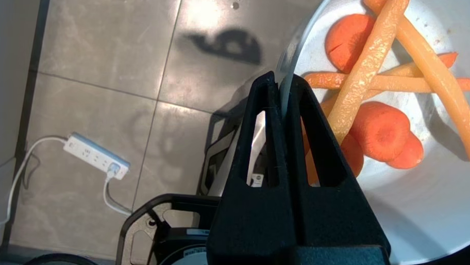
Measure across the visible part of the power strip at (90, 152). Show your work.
Real size: about 20.7 cm
Opposite edges: (67, 140), (126, 172)
Size in pixels = sqrt((126 - 67)^2 + (172 - 140)^2) = 67 px
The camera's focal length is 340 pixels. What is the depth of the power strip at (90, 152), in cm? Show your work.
Depth = focal length * real size / size in pixels = 340 * 20.7 / 67 = 105.0 cm
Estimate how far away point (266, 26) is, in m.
1.084
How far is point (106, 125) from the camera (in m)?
1.082
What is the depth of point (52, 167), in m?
1.091
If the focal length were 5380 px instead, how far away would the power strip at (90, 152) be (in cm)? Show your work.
Depth = focal length * real size / size in pixels = 5380 * 20.7 / 67 = 1662.2 cm
